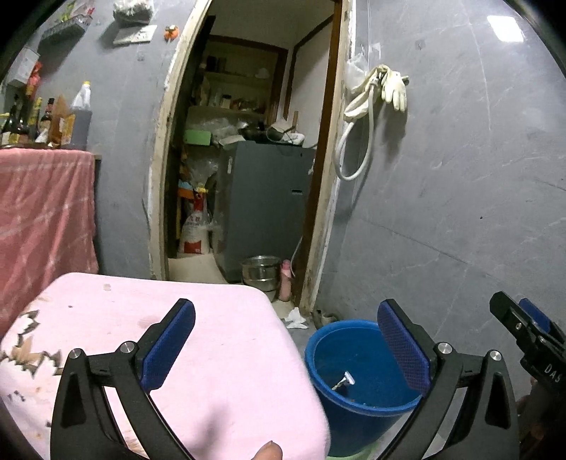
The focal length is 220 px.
Question: Can you see whether the surface at (225, 305) or the surface at (209, 226) is farther from the camera?
Answer: surface at (209, 226)

Question: Which is further off, the surface at (416, 175) or the surface at (306, 82)?
Answer: surface at (306, 82)

Question: Camera-to-surface at (441, 119) range (inches)? Round it. Digits only.
Answer: 20

Question: When you look at this photo, can you tell me which of the two, the surface at (452, 356) or the surface at (361, 415), is positioned farther away from the camera that took it?
Answer: surface at (361, 415)

